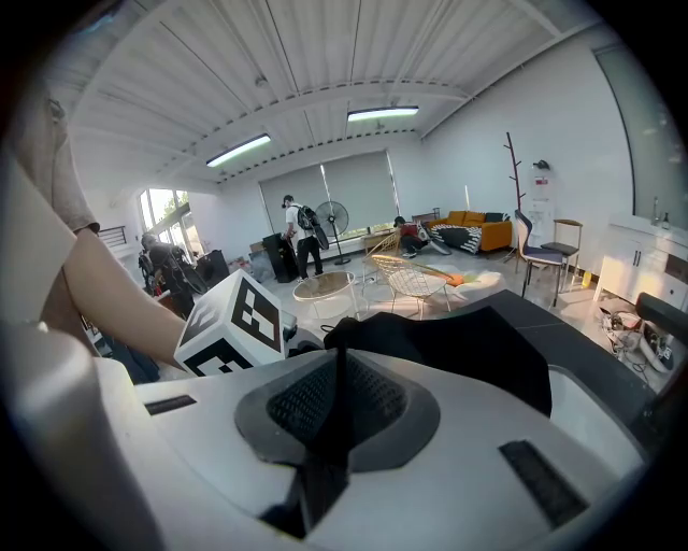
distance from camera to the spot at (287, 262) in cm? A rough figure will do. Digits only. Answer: 338
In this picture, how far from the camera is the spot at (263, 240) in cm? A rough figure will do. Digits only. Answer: 323
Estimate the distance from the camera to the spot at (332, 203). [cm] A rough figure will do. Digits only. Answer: 361
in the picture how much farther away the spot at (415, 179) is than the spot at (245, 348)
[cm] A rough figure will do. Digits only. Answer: 362
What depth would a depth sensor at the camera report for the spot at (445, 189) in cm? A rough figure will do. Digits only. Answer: 330
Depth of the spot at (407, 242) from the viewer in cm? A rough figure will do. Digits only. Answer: 310
